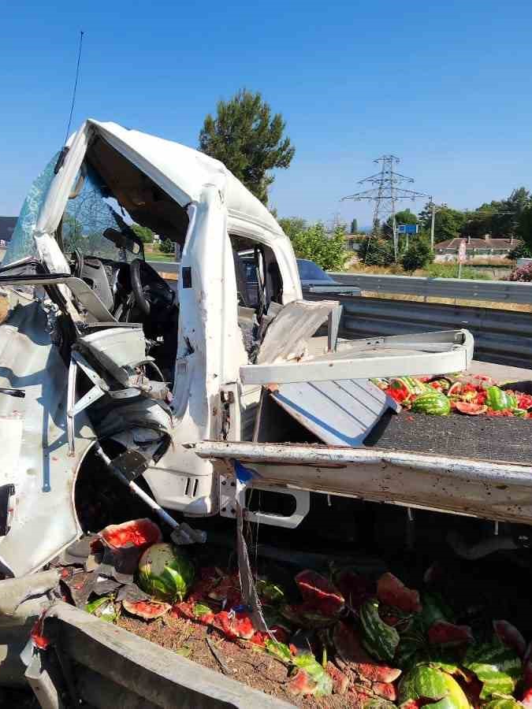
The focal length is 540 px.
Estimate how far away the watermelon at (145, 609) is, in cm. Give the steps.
Endpoints: (122, 608), (170, 608)
True size: about 24.0 cm
Size in pixels = 170 - 122 = 48 px
Distance = focal length * true size / size in pixels = 540 * 24.0 / 48 = 270.0 cm
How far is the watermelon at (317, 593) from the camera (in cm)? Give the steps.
Endpoints: (297, 574), (338, 615)
True size: about 29.0 cm
Size in pixels = sqrt((338 - 297)^2 + (615 - 574)^2) = 58 px
Distance = focal length * true size / size in pixels = 540 * 29.0 / 58 = 270.0 cm
